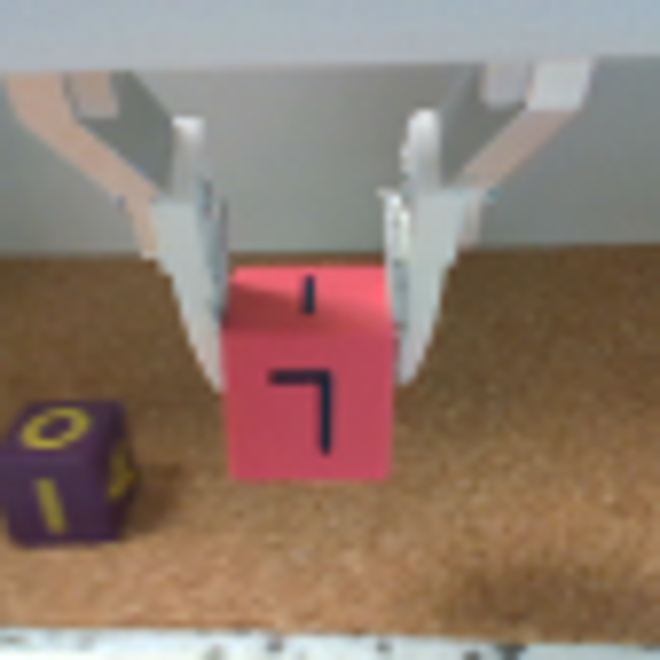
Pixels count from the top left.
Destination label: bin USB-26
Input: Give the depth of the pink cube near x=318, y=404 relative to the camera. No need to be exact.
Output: Looks like 7in.
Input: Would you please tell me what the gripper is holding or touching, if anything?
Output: A pinkish-red block
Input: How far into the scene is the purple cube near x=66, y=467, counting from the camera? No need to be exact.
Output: 10in, roughly.
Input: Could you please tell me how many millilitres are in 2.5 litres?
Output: There are 2,500 millilitres in 2.5 litres.
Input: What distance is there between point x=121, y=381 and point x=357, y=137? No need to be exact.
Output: I'd say 8in.
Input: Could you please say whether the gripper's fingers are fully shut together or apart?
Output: The gripper's fingers are apart.
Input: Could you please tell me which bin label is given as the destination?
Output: The destination is bin USB-26.
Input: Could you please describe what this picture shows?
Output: A pale gripper has a pinkish-red block with dark markings between its two fingers, above a brown speckled surface where a purple cube with yellow markings sits to the left.
